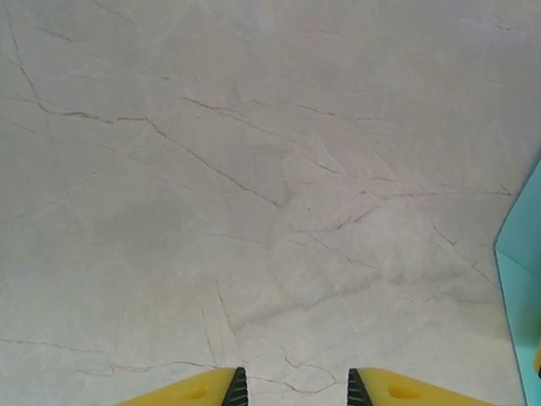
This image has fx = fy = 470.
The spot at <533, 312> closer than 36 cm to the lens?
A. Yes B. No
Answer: A.
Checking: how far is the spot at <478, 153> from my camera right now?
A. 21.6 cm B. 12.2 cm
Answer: A.
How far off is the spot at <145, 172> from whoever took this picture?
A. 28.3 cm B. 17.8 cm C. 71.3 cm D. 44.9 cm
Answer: B.
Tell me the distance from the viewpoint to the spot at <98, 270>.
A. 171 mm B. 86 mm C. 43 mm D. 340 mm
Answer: A.
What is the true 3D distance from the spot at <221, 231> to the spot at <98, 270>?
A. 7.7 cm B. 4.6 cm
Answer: B.
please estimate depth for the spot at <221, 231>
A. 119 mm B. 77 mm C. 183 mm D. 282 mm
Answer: C.
